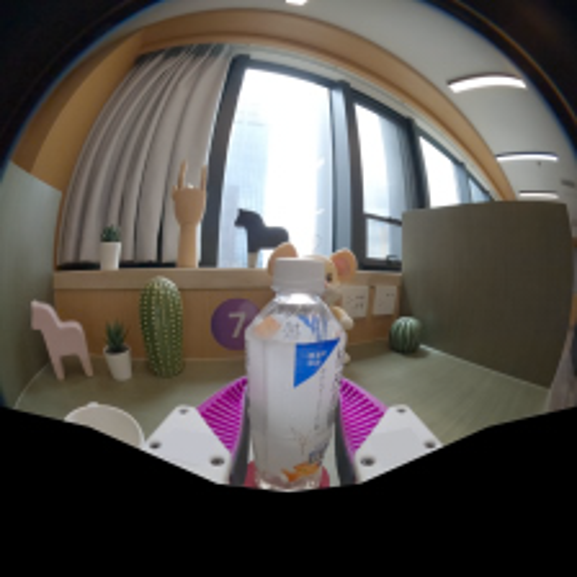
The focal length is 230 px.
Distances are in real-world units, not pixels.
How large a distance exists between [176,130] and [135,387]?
34.67 inches

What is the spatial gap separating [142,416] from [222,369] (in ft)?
0.680

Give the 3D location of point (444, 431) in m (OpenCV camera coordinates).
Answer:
(0.218, 0.202, 0.204)

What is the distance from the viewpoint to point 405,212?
601mm

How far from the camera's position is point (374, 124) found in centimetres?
128.9

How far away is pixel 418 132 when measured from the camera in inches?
54.88

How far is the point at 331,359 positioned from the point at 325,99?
1765 millimetres

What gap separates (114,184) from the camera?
1.765 ft

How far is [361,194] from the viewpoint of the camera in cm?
117.1

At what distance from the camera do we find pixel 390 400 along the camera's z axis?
31.5cm

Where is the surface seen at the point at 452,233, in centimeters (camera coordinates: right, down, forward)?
(42.0, -14.1, 45.6)

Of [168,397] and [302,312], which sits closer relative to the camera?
[302,312]

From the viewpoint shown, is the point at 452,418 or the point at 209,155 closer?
the point at 452,418

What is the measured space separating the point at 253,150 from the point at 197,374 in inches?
42.11

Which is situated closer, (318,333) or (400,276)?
(318,333)

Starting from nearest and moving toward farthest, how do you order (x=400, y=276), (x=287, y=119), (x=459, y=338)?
(x=459, y=338), (x=400, y=276), (x=287, y=119)

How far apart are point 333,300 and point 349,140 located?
3.807ft

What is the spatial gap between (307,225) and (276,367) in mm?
1166

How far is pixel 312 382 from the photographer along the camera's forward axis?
9.6 cm

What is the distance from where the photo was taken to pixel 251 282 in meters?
0.474

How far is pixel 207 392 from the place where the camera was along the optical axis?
1.084ft

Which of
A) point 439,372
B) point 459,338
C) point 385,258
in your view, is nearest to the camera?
point 439,372

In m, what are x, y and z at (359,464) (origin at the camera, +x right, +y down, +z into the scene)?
(0.025, 0.064, 0.059)
